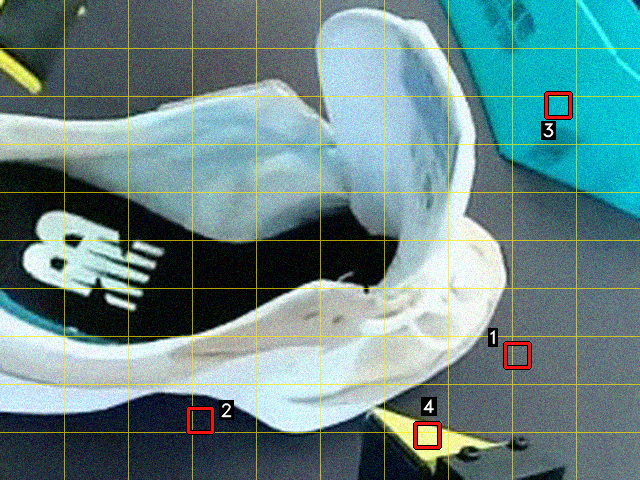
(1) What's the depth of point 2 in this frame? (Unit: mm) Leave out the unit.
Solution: 212
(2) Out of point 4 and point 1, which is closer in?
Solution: point 4
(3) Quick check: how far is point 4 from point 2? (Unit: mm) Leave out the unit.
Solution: 143
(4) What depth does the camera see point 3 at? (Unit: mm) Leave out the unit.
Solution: 378
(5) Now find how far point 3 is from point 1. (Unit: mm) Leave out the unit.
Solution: 198
